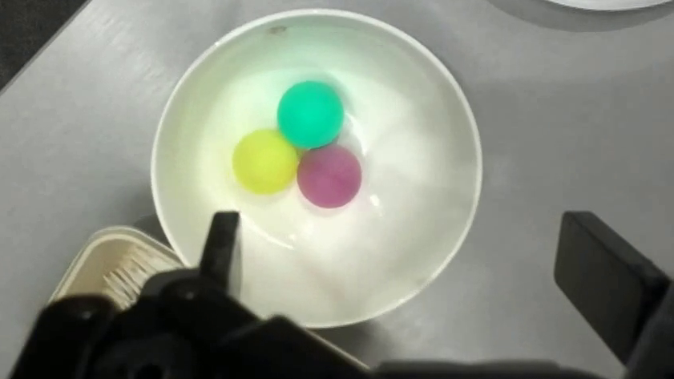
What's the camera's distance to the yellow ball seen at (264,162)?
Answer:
13.6 in
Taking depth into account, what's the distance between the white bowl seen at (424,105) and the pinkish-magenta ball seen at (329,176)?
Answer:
2.6 in
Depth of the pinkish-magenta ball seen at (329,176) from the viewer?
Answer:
13.5 in
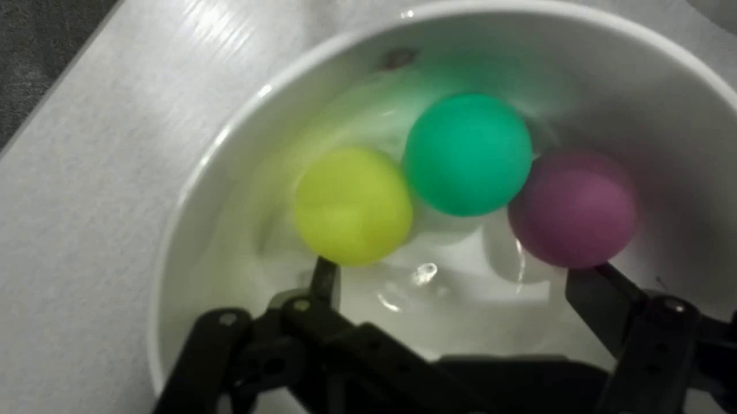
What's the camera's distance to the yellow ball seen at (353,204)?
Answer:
5.4 in
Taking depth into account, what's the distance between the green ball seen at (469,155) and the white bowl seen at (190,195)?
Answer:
3.1 in
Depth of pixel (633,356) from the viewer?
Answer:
3.5 in
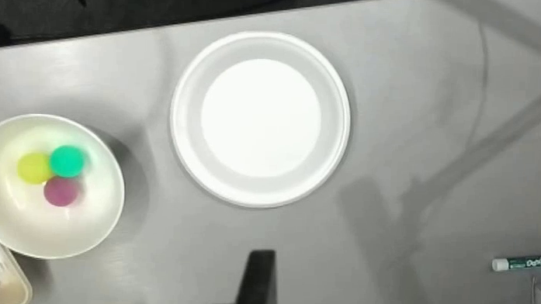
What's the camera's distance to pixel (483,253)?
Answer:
31.2 in
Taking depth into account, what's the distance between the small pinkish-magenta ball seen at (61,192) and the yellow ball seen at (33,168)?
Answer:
1.7 in
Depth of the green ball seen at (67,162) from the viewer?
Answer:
27.5 in
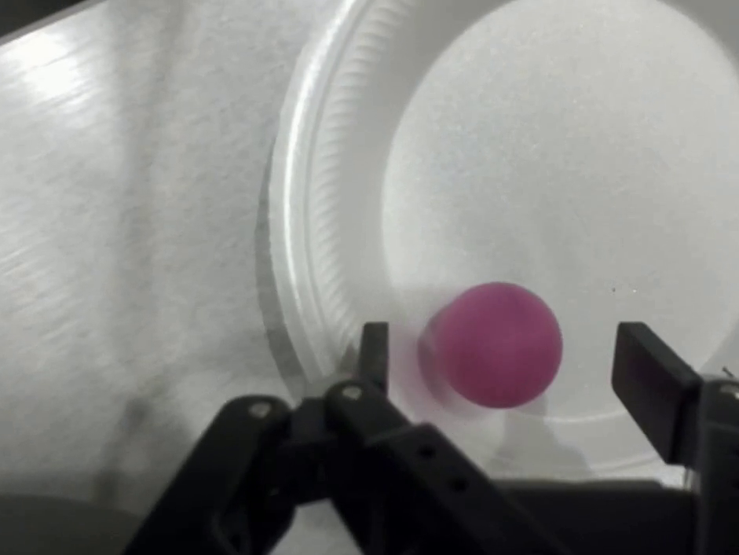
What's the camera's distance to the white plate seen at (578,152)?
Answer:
7.7 in
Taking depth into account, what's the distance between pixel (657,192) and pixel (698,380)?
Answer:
3.9 in
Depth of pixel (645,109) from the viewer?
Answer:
7.8 in
